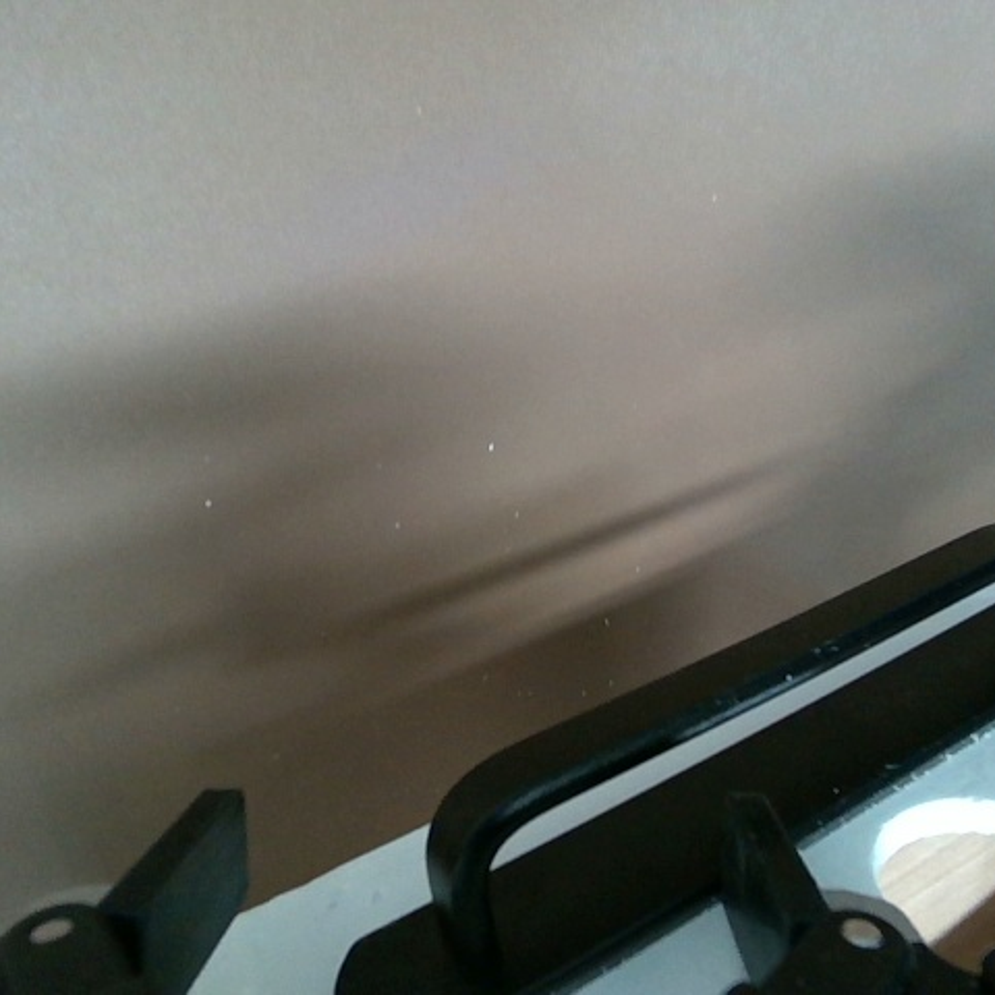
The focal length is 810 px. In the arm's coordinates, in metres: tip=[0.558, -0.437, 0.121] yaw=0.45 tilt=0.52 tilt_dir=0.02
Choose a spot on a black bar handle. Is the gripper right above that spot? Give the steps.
Black bar handle: at (562, 761)
Spot straight below the gripper: (332, 597)
Gap right in the image ≈ 0.010 m
Gap up in the image ≈ 0.018 m, ignoring height (the point only appears below the landing spot because of the viewpoint)
Image right, in the arm's axes = (cos(yaw), sin(yaw)) = (cos(0.45), sin(0.45)) = (0.900, 0.435)
Image up, in the arm's axes = (-sin(yaw), cos(yaw)) = (-0.435, 0.900)
Move = gap right × image right + gap up × image up = 0.010 × (0.900, 0.435) + 0.018 × (-0.435, 0.900) = (0.001, 0.021) m
Target = tip + move = (0.558, -0.437) + (0.001, 0.021) = (0.559, -0.416) m
Length of the move = √(0.001² + 0.021²) = 0.021 m
Lined up (within 0.02 m)? 0.021 ≥ 0.02, so no
